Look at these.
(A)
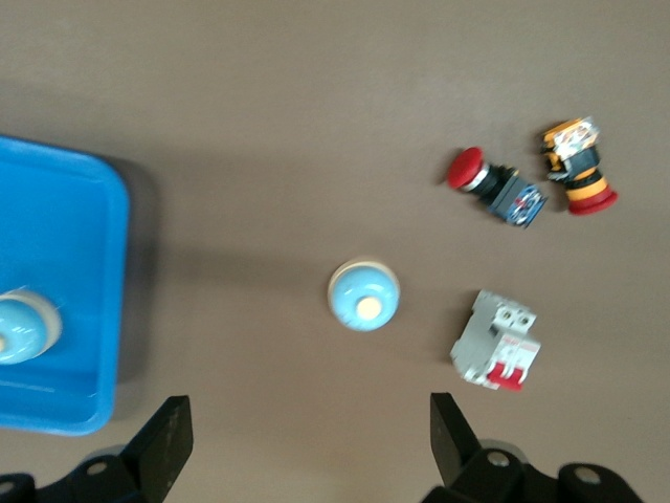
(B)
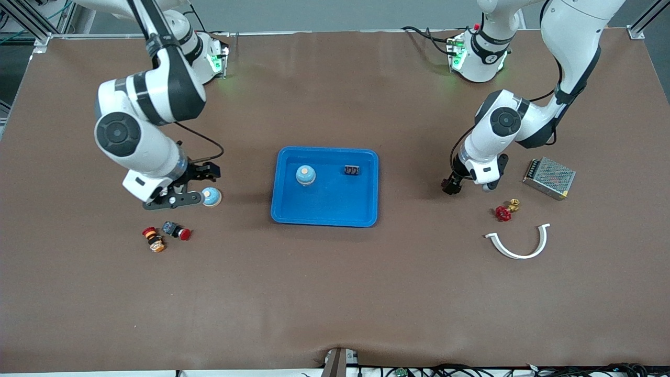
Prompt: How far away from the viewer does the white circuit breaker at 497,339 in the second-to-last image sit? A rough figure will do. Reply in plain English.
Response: The distance from the camera to the white circuit breaker at 497,339 in the second-to-last image comes out to 13 in.

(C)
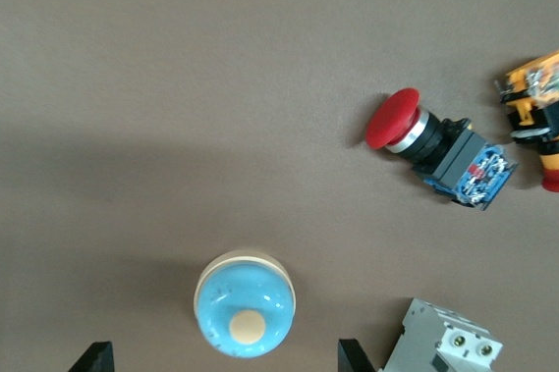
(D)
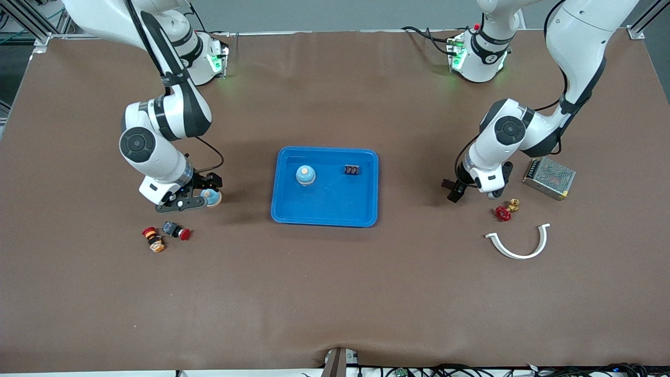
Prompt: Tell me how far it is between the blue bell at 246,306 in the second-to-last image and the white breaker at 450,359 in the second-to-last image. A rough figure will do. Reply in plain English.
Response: As the crow flies, the blue bell at 246,306 in the second-to-last image to the white breaker at 450,359 in the second-to-last image is 5 in.

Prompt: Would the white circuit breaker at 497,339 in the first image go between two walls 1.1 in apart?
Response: No

